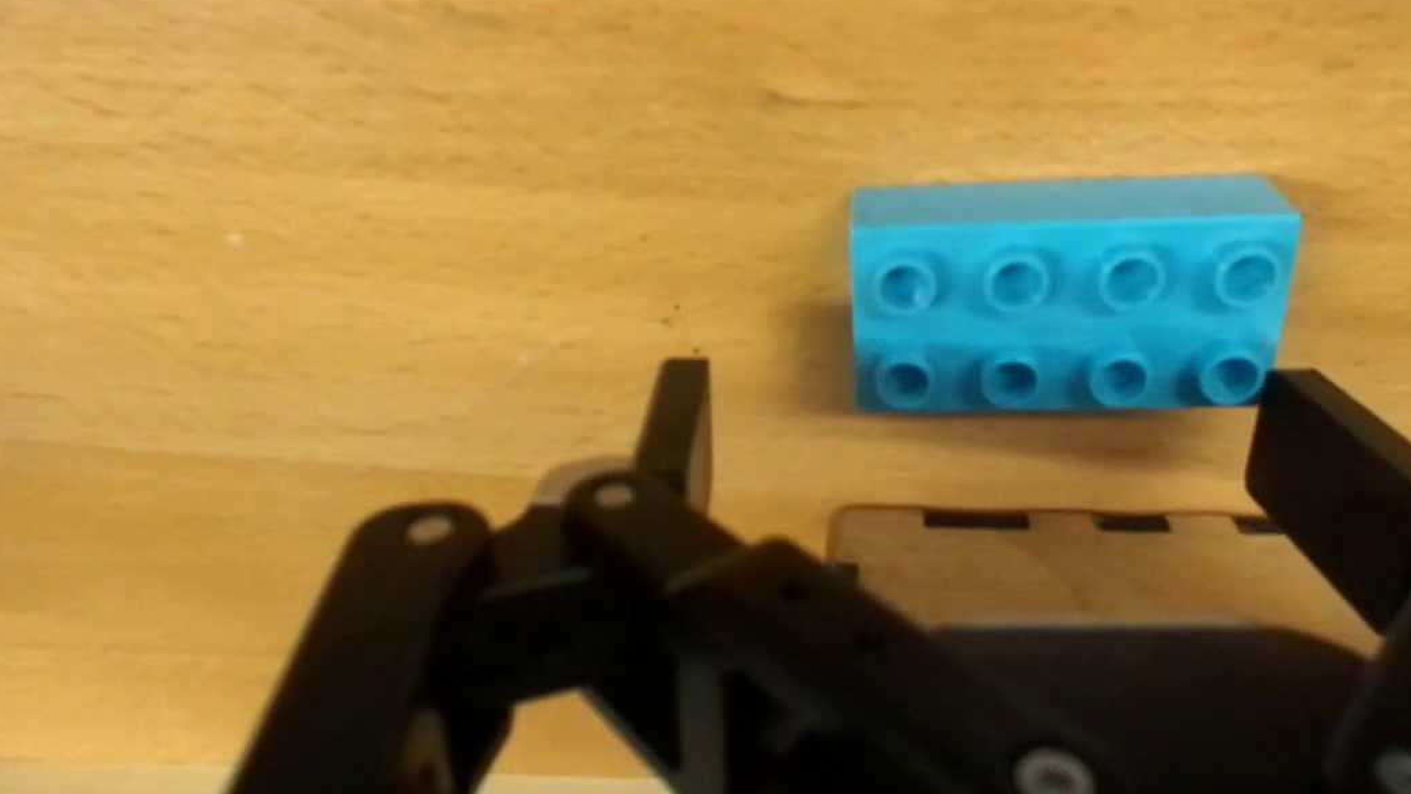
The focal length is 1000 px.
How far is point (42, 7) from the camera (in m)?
0.164
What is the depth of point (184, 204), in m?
0.178
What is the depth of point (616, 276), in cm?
17.7
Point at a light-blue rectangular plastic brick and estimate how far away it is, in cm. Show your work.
Position in the image: (1071, 321)
Endpoints: (851, 303), (1287, 289)
Span in pixels = sqrt((1287 - 851)^2 + (303 - 289)^2) = 436 px
Real span ≈ 6.5 cm
Depth = focal length * real span / span in pixels = 1000 * 6.5 / 436 = 14.9 cm
